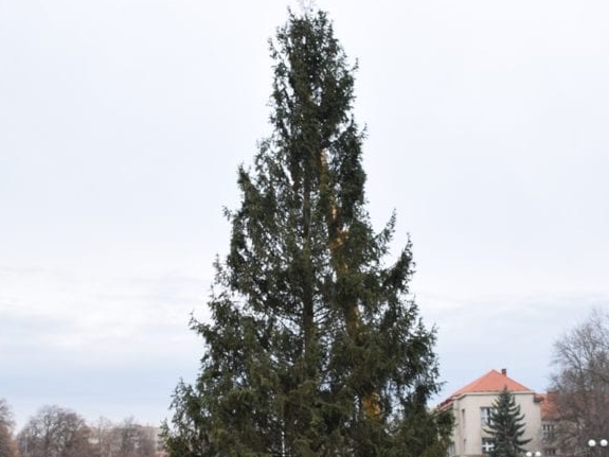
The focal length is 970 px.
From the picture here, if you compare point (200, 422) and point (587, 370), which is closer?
point (200, 422)

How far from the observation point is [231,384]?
23.3 meters

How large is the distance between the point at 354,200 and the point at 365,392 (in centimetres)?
529

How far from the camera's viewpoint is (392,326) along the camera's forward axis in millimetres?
24656

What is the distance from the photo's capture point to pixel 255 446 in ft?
75.2

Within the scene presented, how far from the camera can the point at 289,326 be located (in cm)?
2505

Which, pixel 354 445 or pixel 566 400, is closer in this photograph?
pixel 354 445

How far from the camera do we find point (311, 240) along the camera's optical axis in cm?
2548

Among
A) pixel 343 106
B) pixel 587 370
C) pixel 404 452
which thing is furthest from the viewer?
pixel 587 370

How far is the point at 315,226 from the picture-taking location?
2569 cm

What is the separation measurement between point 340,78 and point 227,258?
237 inches

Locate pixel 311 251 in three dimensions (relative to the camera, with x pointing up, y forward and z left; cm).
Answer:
(-61, 2504, -19)

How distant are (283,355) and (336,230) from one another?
3798 millimetres

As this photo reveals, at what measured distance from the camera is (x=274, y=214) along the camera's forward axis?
25424 mm

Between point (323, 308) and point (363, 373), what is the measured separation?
244cm

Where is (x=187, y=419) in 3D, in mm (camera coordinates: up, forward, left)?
(-4684, 23527, 2863)

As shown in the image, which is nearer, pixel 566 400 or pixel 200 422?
pixel 200 422

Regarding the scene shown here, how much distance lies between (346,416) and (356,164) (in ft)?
23.2

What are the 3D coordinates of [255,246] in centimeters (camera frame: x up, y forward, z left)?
(-47, 2503, 126)

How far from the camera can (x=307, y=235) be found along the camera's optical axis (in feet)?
84.1

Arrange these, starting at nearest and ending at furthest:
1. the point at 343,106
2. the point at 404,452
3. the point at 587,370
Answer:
the point at 404,452 < the point at 343,106 < the point at 587,370

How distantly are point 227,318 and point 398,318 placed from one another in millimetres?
4414

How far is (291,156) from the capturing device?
87.1 feet
